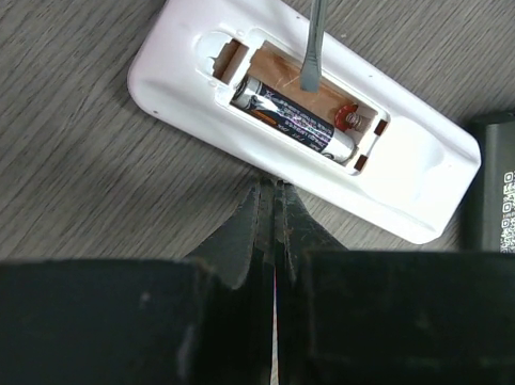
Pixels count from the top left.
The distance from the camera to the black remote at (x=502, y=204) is 0.176 metres.
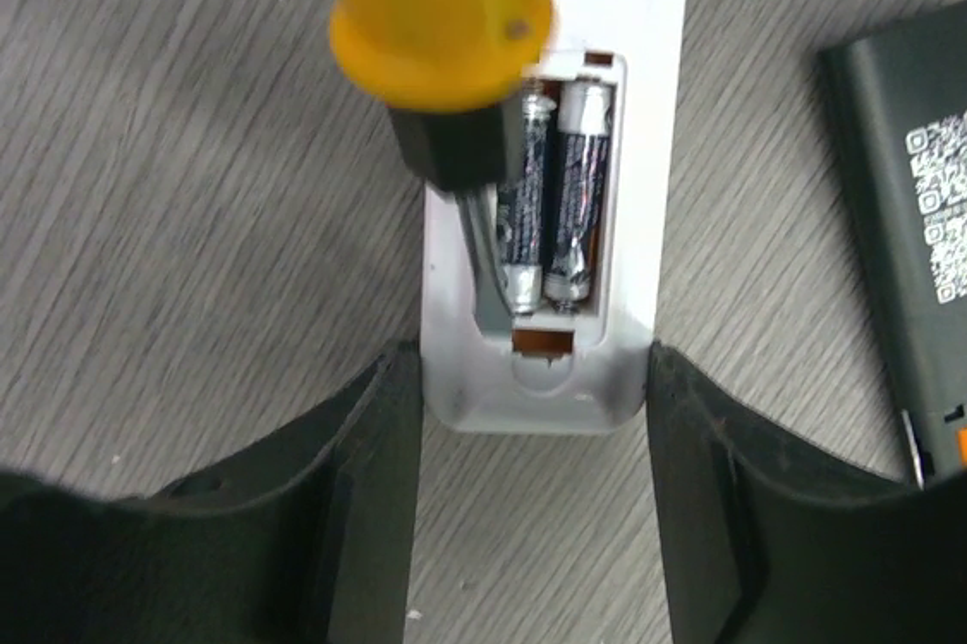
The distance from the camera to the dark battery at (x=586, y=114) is 0.131 metres.
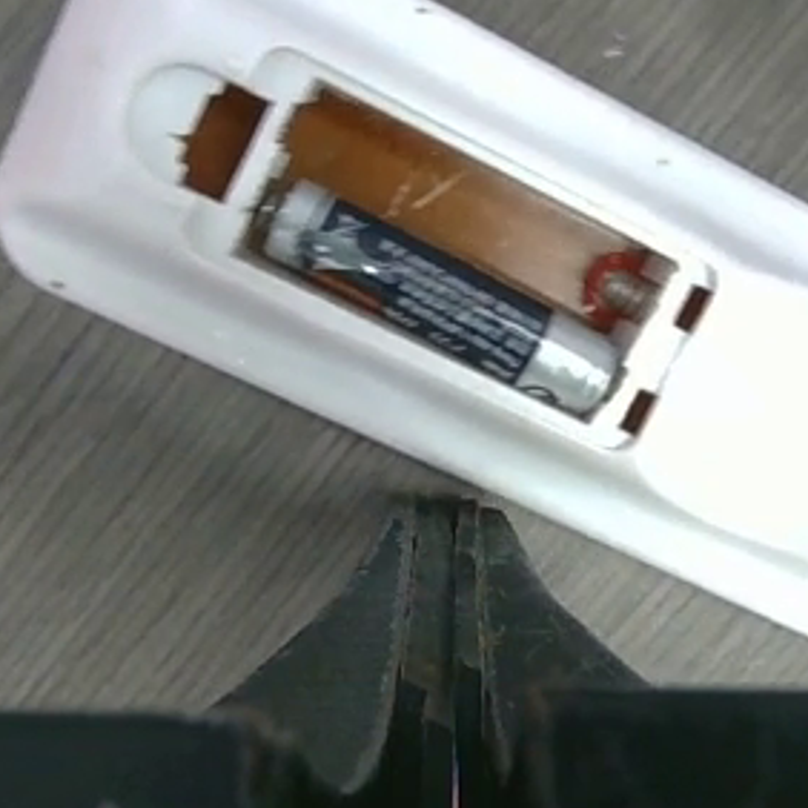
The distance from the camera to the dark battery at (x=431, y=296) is 0.128 metres.
